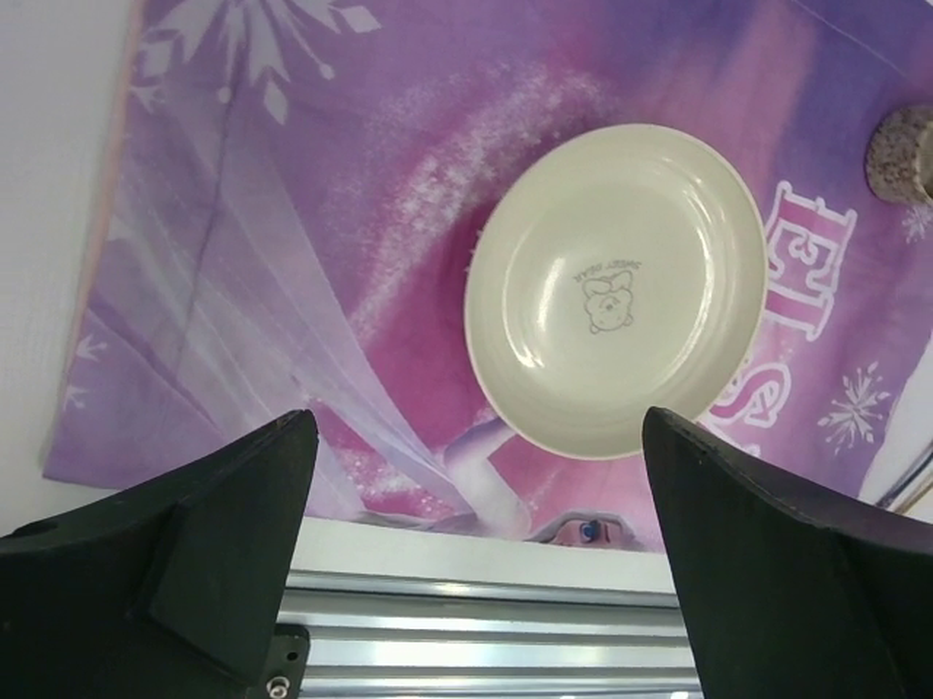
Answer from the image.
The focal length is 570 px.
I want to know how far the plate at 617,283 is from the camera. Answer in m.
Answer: 0.351 m
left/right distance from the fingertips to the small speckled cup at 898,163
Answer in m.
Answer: 0.275 m right
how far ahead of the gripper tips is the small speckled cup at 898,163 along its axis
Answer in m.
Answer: 0.252 m
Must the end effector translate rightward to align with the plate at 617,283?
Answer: Yes
